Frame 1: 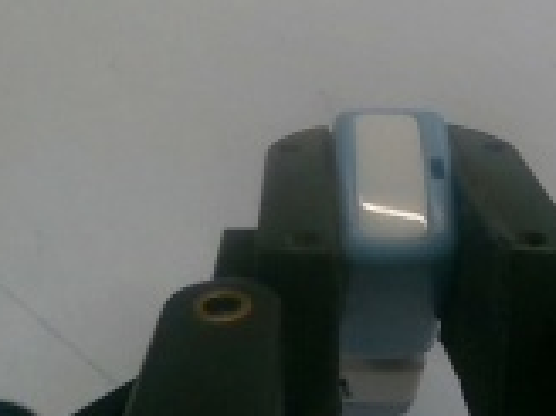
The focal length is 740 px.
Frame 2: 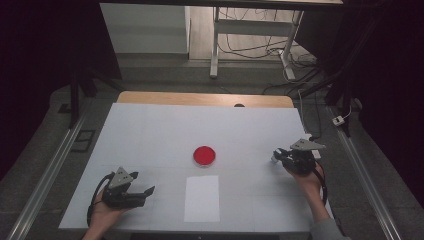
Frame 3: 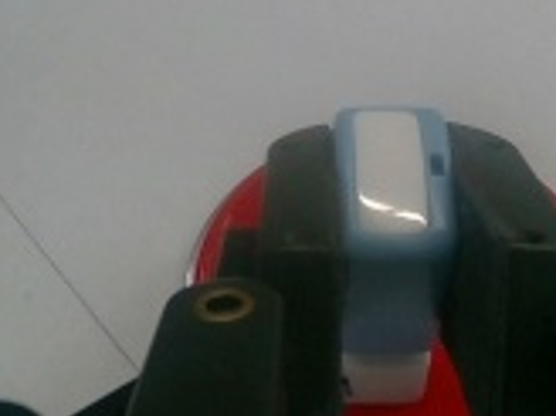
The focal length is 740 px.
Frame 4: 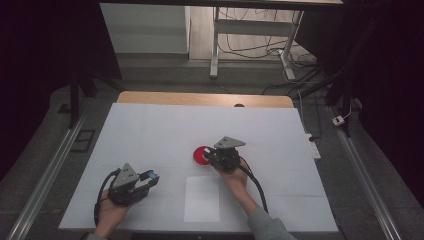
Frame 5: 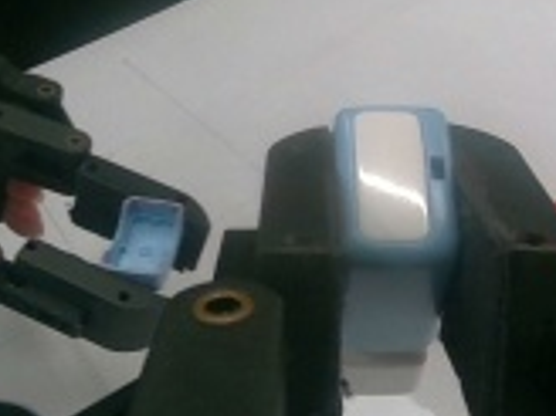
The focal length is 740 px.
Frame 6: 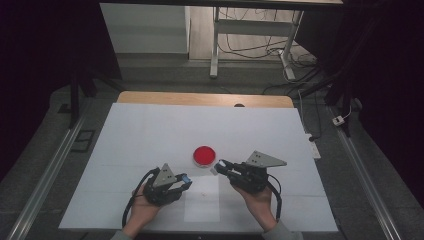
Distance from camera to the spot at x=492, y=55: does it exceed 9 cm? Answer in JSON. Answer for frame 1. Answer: {"answer": true}
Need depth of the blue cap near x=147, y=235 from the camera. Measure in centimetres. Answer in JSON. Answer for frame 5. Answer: {"answer_cm": 19.7}
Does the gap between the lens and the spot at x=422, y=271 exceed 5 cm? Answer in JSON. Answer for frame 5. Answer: {"answer": true}
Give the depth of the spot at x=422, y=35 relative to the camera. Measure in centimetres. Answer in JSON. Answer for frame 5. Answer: {"answer_cm": 41.9}
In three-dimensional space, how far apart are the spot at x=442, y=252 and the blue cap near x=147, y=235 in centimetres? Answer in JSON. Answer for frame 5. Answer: {"answer_cm": 12.3}
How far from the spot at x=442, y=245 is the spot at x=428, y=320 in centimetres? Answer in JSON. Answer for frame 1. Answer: {"answer_cm": 1.3}
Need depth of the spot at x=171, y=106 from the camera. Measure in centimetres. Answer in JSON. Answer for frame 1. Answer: {"answer_cm": 18.7}
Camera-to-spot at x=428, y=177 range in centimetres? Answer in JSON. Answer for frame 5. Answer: {"answer_cm": 8.9}
